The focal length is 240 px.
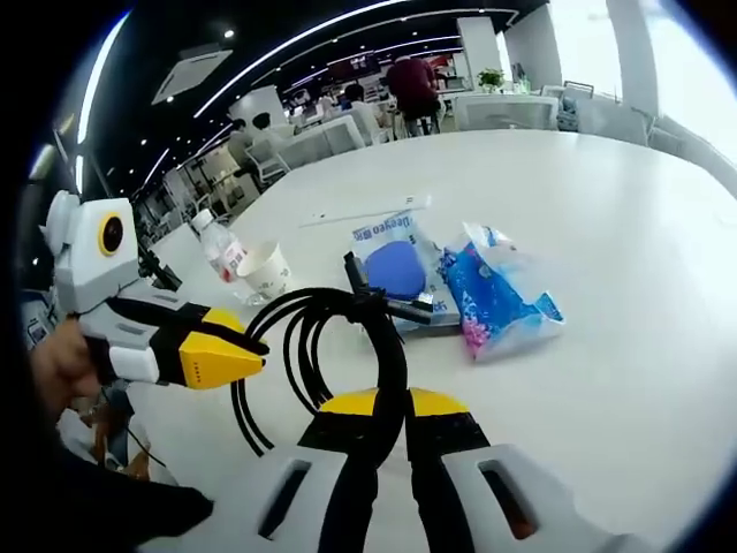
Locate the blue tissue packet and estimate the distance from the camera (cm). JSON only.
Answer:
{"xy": [489, 302], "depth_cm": 22.8}

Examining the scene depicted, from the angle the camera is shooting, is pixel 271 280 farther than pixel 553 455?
Yes

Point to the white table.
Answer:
[645, 300]

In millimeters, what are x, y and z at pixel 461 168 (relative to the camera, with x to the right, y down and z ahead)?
(178, -278, 540)

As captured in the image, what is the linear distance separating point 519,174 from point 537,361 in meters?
0.440

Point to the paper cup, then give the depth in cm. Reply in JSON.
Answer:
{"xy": [266, 271], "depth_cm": 30.1}

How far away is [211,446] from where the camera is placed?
0.663 ft

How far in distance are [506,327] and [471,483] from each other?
0.166m

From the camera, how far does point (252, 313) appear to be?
36.5cm

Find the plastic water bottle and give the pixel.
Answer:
(219,245)

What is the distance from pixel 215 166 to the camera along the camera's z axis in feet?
11.649

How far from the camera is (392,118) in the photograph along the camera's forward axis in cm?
257.4

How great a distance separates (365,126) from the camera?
2072mm

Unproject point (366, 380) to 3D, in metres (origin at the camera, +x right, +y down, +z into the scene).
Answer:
(-0.024, 0.104, 0.238)

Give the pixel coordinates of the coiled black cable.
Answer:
[334,346]

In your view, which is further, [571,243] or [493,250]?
[571,243]

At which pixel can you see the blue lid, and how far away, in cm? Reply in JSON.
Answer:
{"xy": [394, 267], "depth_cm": 32.3}

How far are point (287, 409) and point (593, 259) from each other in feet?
1.444

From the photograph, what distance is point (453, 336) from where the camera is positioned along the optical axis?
0.812 ft

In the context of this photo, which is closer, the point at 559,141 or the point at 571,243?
the point at 571,243

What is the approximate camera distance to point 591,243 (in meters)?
0.271

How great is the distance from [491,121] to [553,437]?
104.6cm

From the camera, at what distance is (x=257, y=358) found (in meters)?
0.116
